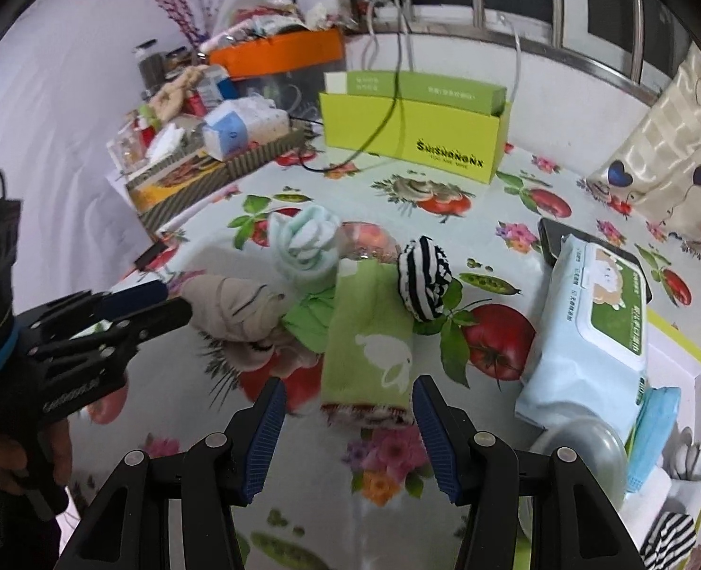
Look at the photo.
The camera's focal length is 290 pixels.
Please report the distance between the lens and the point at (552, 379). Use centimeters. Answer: 12.7 centimeters
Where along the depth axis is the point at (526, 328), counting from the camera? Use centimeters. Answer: 20.0 centimeters
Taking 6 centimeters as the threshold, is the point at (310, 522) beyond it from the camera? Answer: yes
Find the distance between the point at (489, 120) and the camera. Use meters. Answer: 0.279 meters
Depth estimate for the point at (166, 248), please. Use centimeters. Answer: 31.2 centimeters
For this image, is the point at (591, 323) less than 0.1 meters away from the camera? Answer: no
